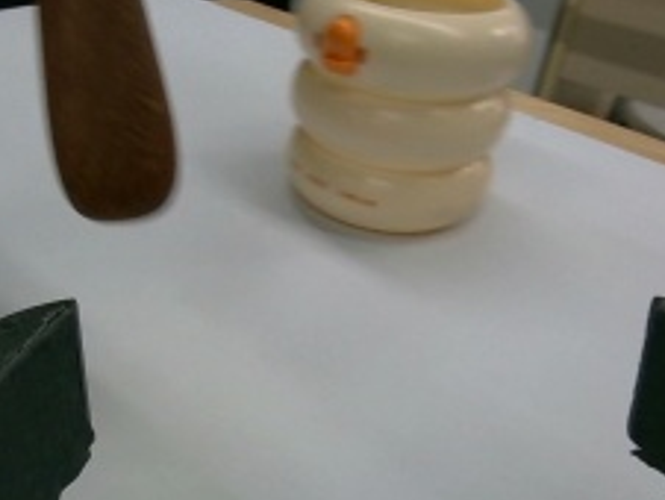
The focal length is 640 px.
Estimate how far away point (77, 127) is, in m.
0.149
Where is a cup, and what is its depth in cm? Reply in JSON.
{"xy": [413, 33], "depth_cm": 24.5}
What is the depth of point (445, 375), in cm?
23.2
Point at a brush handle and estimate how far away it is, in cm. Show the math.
Pixel: (113, 139)
Endpoints: (45, 82), (155, 68)
Apparent span = sqrt((155 - 45)**2 + (82 - 68)**2) = 111 px
Real span ~ 2.6 cm
Distance = focal length * real span / apparent span = 640 * 2.6 / 111 = 15.0 cm
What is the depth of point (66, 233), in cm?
28.3
